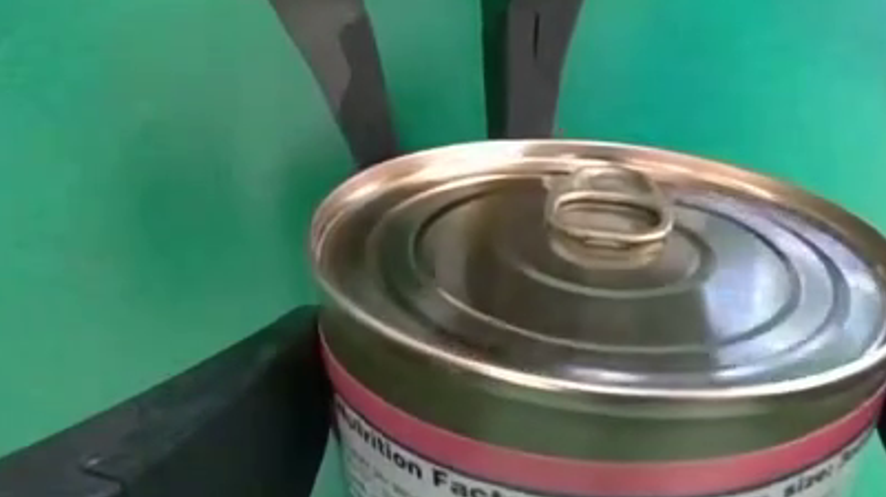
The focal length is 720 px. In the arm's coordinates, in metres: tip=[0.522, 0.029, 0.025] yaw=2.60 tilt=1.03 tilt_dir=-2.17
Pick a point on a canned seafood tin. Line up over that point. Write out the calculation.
Canned seafood tin: pixel (615, 319)
Spot straight below the gripper: (599, 331)
Error right in the picture ≈ -0.003 m
Error up in the picture ≈ -0.012 m
Picture right, in the arm's axes = (cos(yaw), sin(yaw)) = (cos(2.60), sin(2.60)) = (-0.857, 0.516)
Picture up, in the arm's axes = (-sin(yaw), cos(yaw)) = (-0.516, -0.857)
Move = error right × picture right + error up × picture up = -0.003 × (-0.857, 0.516) + (-0.012) × (-0.516, -0.857) = (0.009, 0.009) m
Goal = tip + move = (0.522, 0.029) + (0.009, 0.009) = (0.531, 0.038) m
Length of the move = √(0.009² + 0.009²) = 0.013 m
Already lined up (within 0.02 m)? 0.013 < 0.02, so yes
